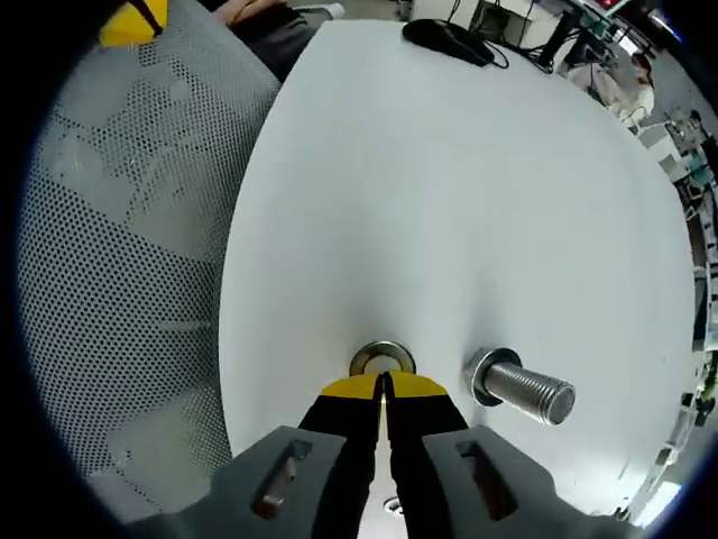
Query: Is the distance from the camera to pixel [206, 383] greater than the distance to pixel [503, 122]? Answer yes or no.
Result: No
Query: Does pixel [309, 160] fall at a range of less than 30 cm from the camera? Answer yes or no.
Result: Yes
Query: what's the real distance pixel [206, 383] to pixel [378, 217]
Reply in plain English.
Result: I'd say 17.9 cm.
